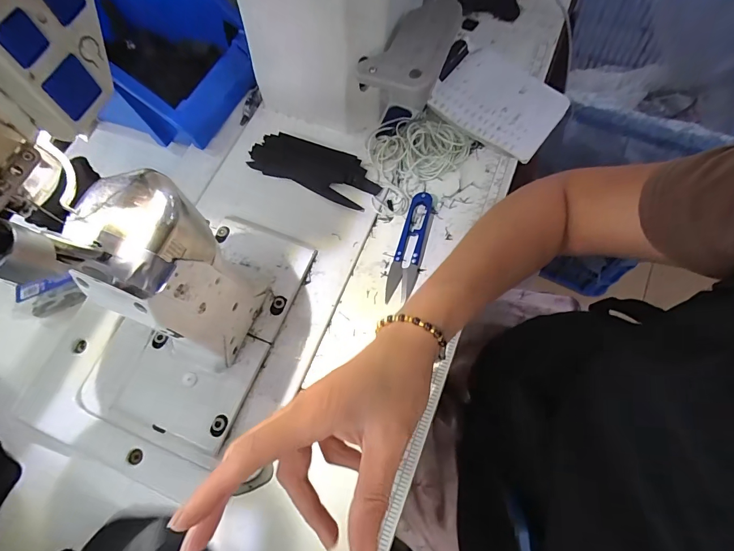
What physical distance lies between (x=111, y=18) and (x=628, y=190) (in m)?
0.651

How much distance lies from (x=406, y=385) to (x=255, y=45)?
35.4 centimetres

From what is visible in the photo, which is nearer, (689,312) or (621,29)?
(689,312)

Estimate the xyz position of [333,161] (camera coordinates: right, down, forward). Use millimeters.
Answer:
(-36, -123, 418)

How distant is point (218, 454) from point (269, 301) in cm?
13.4

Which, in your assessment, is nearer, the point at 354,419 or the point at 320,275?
the point at 354,419

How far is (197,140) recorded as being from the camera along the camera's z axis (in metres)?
0.423

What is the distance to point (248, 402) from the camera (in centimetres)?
33.8

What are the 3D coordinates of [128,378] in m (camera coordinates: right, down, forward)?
(-0.210, 0.091, 0.342)

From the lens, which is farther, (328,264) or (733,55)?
(733,55)

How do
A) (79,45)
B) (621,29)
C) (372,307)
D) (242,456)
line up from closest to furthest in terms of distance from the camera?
1. (79,45)
2. (242,456)
3. (372,307)
4. (621,29)

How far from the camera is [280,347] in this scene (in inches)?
13.99

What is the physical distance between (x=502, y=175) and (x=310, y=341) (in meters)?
0.256

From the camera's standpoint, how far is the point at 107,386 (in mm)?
343

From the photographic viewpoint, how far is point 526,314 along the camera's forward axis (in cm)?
51.5

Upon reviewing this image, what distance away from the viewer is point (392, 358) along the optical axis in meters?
0.232

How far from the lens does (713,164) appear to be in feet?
0.792

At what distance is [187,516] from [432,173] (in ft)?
1.159

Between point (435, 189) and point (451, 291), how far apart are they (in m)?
0.170

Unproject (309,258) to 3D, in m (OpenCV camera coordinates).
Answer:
(-0.056, -0.016, 0.376)

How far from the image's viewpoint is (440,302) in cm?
26.8

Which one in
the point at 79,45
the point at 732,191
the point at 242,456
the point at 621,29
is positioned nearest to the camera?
the point at 79,45

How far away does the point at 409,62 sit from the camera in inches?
13.39
